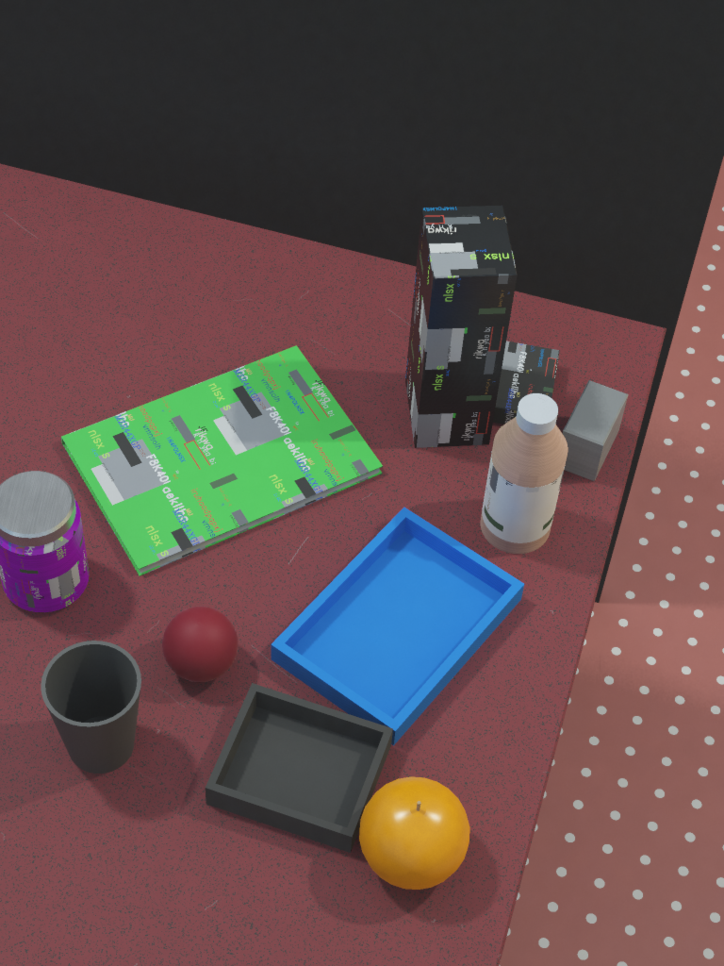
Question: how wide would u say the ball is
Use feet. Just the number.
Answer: 0.2

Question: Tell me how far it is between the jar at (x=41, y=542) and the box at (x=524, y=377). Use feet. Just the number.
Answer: 1.5

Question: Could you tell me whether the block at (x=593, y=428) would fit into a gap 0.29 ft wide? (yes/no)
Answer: Yes

